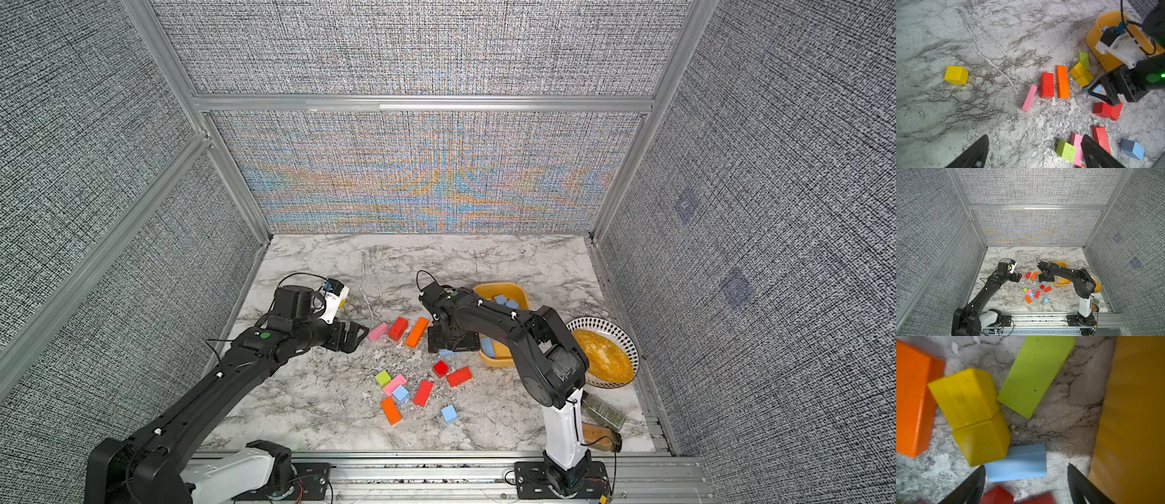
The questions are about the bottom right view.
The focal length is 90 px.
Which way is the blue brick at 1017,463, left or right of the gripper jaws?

left

